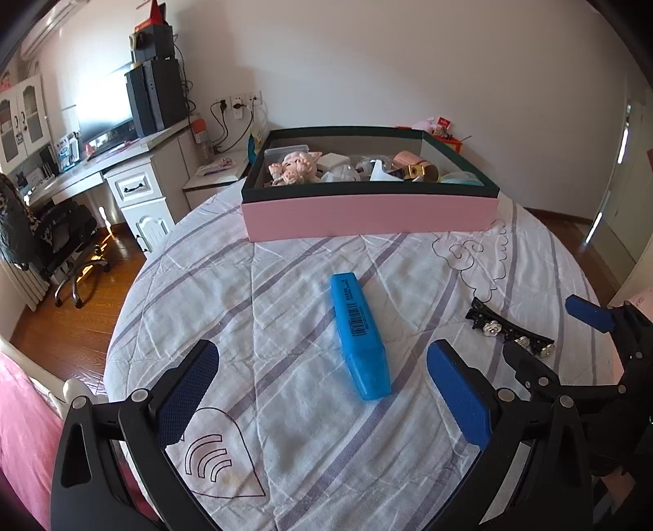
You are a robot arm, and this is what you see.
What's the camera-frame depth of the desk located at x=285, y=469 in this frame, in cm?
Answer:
10.5cm
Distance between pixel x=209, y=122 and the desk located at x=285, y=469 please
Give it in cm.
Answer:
149.2cm
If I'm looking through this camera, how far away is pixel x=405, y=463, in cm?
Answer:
10.4cm
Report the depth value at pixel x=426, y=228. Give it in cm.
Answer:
25.3cm
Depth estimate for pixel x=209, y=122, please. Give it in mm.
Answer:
1123mm
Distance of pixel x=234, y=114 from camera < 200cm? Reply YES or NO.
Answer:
YES
